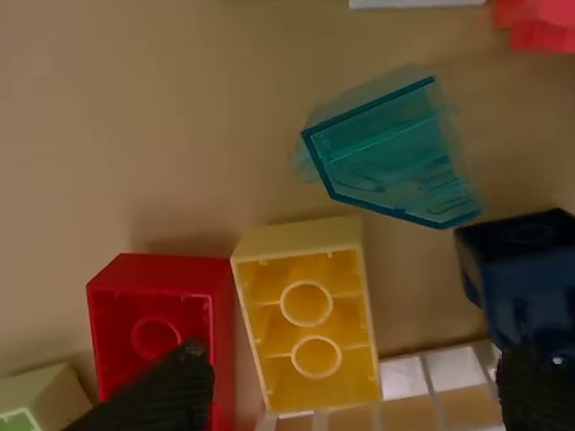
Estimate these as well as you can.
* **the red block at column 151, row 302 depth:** 12.3cm
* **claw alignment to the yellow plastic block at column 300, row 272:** left: 1.3cm, up: 0.2cm
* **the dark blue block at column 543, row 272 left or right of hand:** right
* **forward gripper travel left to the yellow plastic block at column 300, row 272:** 3.0cm
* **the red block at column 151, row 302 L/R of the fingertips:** left
